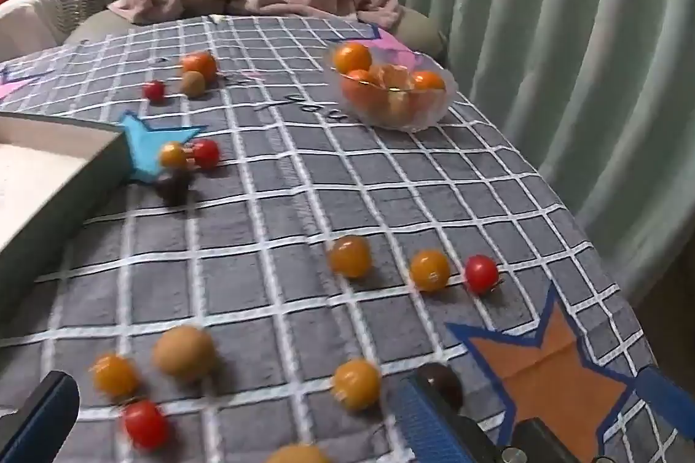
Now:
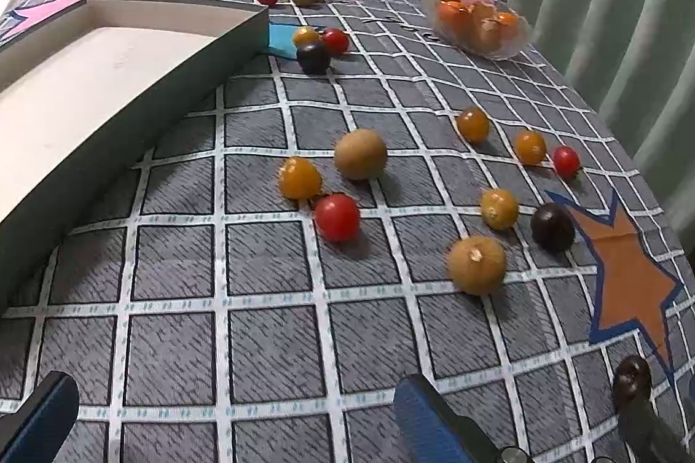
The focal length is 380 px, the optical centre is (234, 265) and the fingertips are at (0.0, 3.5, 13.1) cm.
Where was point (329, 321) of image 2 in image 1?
out of view
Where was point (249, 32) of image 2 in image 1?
[109, 162]
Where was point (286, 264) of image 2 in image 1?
out of view
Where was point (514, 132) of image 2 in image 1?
[415, 244]
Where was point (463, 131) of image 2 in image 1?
[337, 266]
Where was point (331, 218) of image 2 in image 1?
[136, 428]
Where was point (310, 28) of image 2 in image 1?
[184, 137]
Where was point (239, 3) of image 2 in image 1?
[108, 119]
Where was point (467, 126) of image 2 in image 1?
[342, 261]
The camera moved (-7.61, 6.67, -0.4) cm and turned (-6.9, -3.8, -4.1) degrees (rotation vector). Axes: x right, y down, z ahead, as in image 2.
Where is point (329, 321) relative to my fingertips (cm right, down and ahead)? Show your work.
Same point in image 1: out of view, so can't triangulate
Estimated depth ≈ 14.3 cm
Right of the camera ≈ 3.7 cm
Down from the camera ≈ 2.2 cm
Offset = (right, down, depth) − fingertips = (3.7, 2.2, 14.3) − (0.0, 3.5, 13.1) = (3.7, -1.3, 1.2) cm
Between the fingers? no
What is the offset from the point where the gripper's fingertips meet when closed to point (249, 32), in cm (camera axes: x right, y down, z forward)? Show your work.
Same point in image 1: (109, 162)
Lens distortion: too large to triangulate
Estimated depth ≈ 23.2 cm
Right of the camera ≈ 1.1 cm
Down from the camera ≈ -16.5 cm
Offset = (right, down, depth) − fingertips = (1.1, -16.5, 23.2) − (0.0, 3.5, 13.1) = (1.1, -20.0, 10.1) cm
Between the fingers? no
